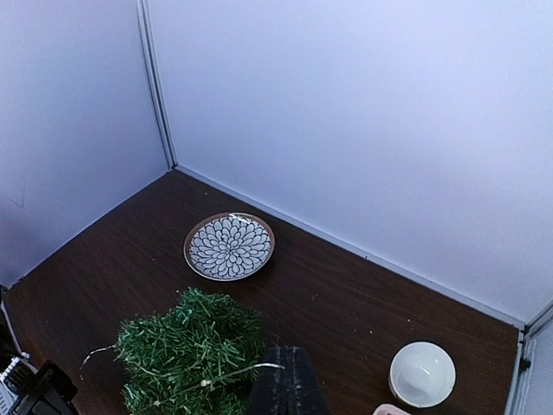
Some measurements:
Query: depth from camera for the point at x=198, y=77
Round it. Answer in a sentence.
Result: The point at x=198, y=77 sits about 70 cm away.
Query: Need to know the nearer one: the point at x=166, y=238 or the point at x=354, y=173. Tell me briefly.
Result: The point at x=354, y=173, it seems.
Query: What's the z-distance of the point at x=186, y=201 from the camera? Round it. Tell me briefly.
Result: Close to 82 cm.
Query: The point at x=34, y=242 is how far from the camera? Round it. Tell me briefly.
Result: Roughly 64 cm from the viewpoint.
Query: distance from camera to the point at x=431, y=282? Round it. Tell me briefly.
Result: Looks like 60 cm.
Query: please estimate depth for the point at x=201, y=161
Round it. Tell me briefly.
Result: Close to 90 cm.
